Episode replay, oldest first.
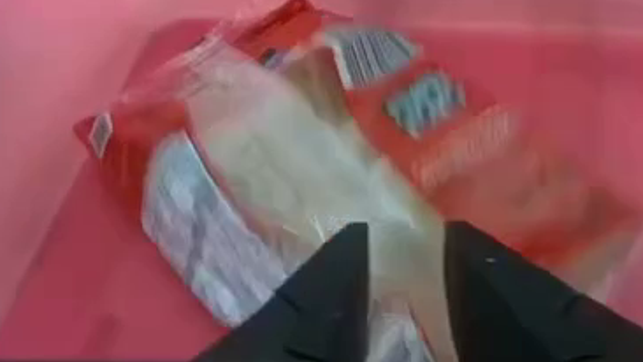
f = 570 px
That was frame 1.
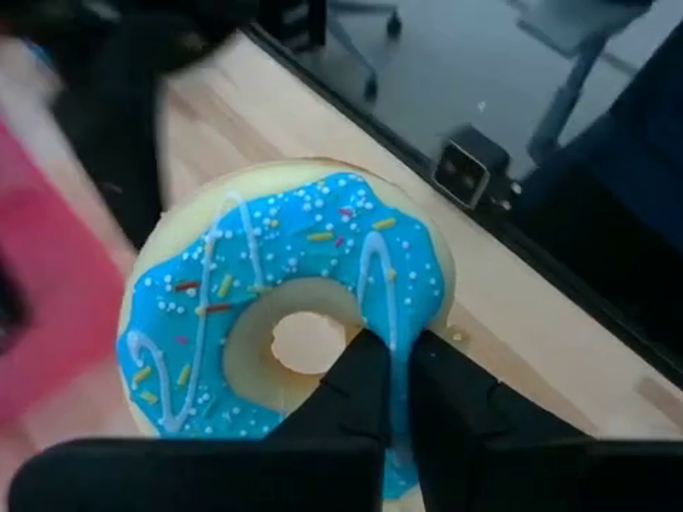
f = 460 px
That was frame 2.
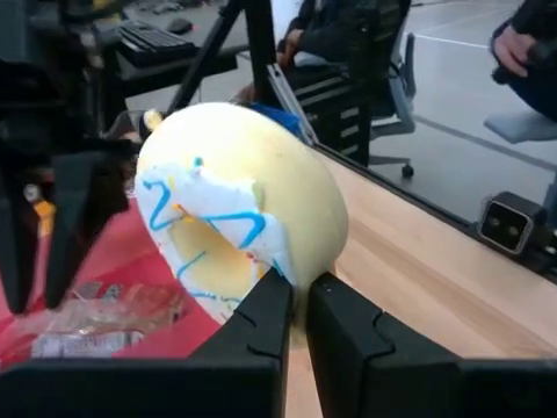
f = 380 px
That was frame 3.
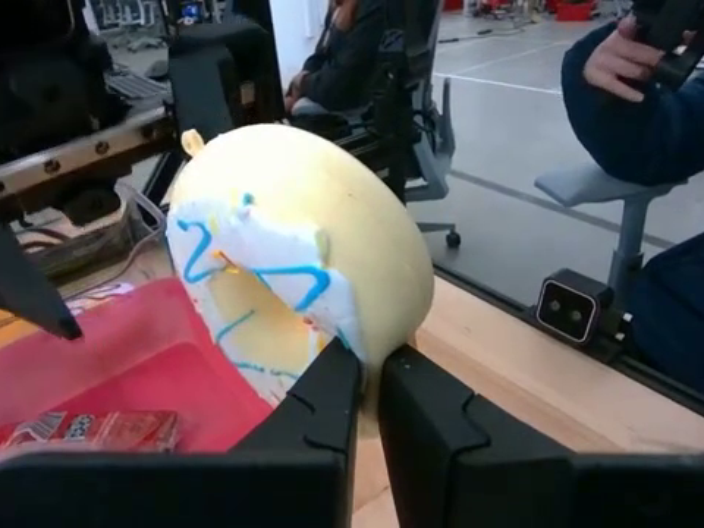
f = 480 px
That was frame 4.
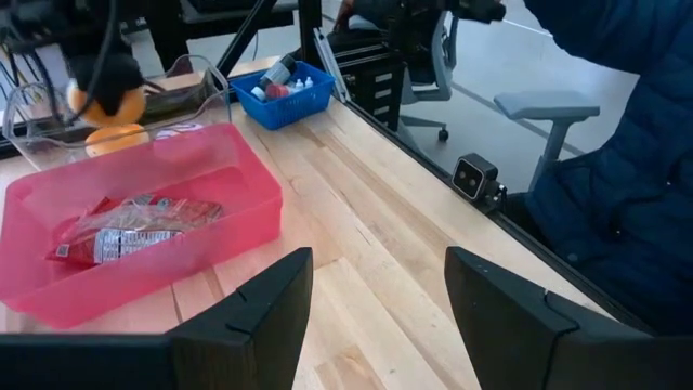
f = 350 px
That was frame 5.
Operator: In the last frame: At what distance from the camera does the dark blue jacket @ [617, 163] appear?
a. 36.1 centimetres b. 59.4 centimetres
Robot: b.
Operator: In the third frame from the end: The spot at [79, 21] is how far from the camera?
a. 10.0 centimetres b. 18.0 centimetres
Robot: b.
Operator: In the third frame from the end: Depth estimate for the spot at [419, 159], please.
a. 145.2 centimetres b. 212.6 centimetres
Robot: b.
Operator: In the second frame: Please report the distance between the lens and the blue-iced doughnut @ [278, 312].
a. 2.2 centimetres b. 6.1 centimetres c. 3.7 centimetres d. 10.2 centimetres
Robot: d.
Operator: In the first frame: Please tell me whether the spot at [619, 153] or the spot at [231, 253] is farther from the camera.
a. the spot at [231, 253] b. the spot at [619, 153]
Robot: b.
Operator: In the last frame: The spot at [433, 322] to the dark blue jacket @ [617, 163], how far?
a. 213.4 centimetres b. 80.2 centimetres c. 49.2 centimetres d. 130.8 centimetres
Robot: c.
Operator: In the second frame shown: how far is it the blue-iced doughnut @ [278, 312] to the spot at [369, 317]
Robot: 2.1 centimetres
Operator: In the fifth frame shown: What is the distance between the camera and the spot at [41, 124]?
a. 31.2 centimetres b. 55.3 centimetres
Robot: b.
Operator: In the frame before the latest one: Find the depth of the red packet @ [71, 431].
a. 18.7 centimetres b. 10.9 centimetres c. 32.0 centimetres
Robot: c.
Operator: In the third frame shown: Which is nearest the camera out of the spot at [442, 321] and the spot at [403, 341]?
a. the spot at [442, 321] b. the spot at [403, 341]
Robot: b.
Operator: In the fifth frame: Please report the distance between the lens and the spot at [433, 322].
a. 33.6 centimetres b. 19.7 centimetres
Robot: a.
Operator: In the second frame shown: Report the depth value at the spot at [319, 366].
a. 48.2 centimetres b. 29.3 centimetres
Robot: b.
